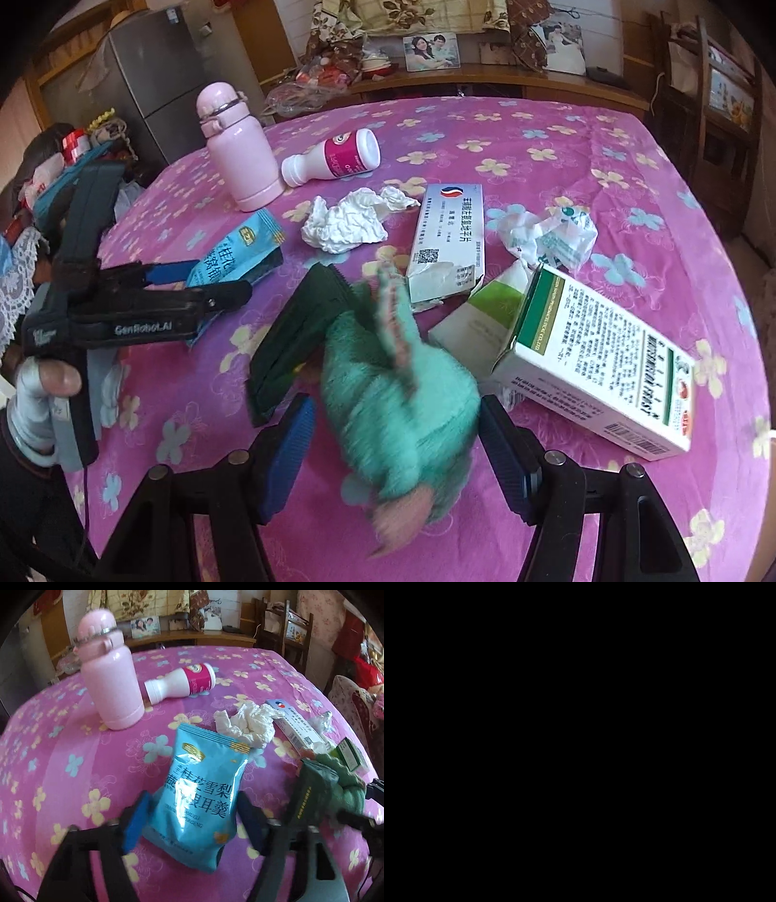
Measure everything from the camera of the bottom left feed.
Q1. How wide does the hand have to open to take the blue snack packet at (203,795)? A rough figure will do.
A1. About 6 centimeters

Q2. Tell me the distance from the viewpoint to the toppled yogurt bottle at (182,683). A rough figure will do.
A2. About 20 centimeters

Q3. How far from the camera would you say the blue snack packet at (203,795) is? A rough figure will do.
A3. About 10 centimeters

